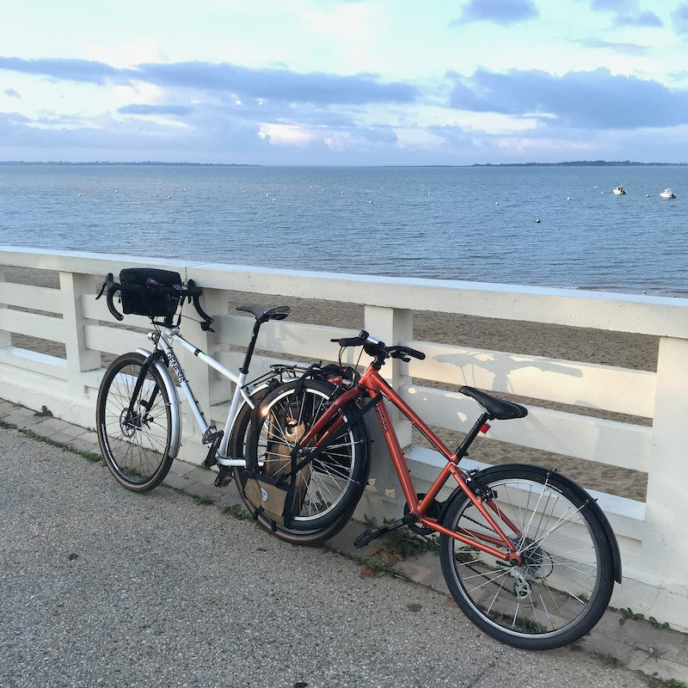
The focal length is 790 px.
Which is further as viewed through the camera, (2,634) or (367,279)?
(367,279)

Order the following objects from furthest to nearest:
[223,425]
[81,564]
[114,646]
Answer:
1. [223,425]
2. [81,564]
3. [114,646]

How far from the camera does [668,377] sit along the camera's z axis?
3.05 meters

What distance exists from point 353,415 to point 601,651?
4.49ft

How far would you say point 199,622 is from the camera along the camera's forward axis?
3.20 m

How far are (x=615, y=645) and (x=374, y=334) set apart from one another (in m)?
1.75

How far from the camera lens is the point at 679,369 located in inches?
119

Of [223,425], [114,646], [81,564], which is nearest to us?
[114,646]

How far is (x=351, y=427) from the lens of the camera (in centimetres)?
353

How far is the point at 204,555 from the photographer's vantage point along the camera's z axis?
3.79 meters

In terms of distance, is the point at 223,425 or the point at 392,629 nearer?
the point at 392,629

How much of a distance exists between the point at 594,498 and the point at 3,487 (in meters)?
3.40

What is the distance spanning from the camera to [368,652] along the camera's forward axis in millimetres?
3004

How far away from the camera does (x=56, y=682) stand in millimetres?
2816

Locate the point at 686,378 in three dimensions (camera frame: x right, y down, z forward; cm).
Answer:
(131, 13, 302)

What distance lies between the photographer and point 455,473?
314cm

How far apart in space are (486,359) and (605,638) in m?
1.26

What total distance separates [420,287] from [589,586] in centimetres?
148

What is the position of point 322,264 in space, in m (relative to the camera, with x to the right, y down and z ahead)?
(-0.93, -3.50, 34.69)

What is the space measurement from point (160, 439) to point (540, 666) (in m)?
2.73

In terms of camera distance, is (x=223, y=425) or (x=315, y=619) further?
(x=223, y=425)

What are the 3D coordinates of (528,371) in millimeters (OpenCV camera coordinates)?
(811, 119, 3463)

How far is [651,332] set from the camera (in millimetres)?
3000
